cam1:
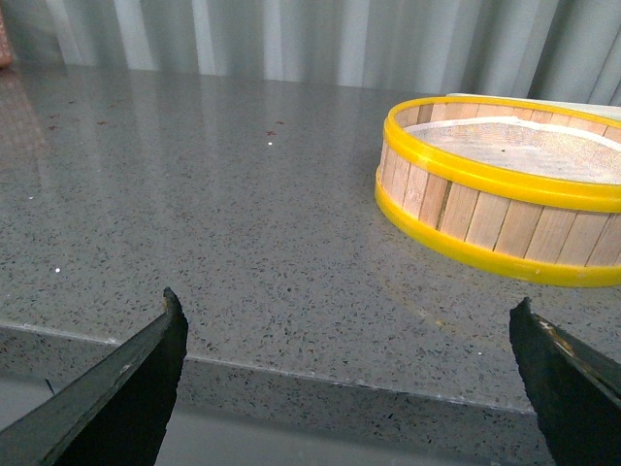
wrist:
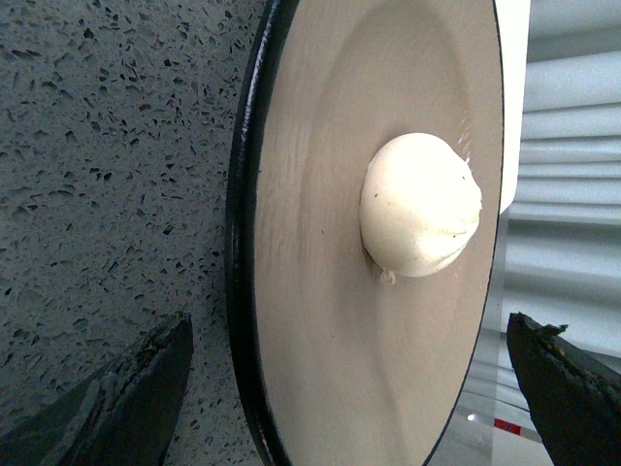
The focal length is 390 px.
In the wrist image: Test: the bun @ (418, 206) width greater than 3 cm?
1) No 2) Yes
2
